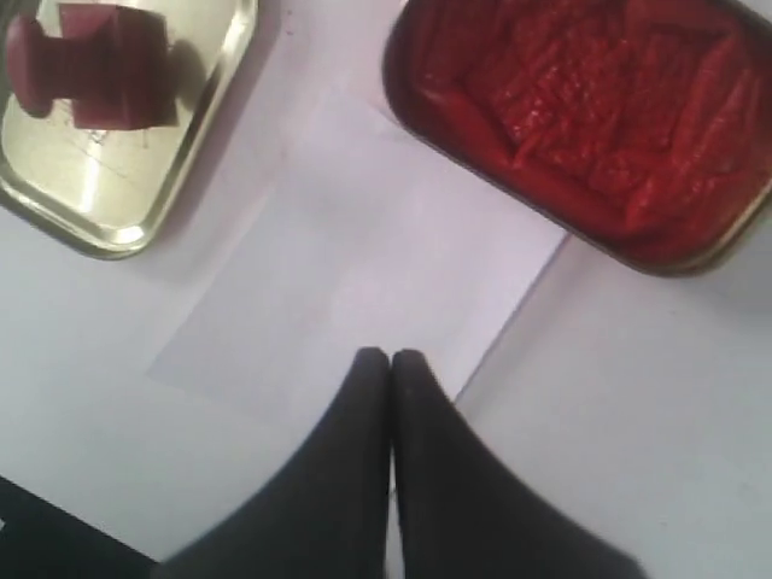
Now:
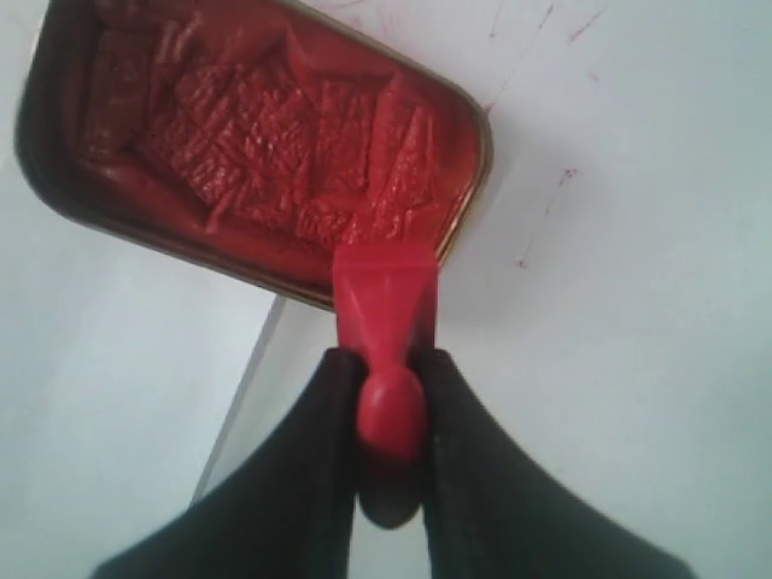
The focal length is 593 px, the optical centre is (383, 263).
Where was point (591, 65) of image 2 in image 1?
out of view
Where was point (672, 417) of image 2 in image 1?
out of view
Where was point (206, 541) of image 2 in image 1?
on the gripper
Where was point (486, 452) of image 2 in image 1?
on the gripper
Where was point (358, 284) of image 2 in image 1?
moved
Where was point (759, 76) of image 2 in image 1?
out of view
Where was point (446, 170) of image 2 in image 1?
[761, 139]
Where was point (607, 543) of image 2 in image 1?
on the gripper
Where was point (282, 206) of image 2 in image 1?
[584, 155]
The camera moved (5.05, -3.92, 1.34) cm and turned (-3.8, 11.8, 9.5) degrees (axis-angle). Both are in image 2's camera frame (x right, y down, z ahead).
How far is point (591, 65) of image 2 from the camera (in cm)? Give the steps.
Match in image 1: out of view, so can't triangulate
Depth by eye: about 19.9 cm
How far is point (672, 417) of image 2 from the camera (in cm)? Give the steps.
Match in image 1: out of view, so can't triangulate
Depth by eye: about 25.5 cm
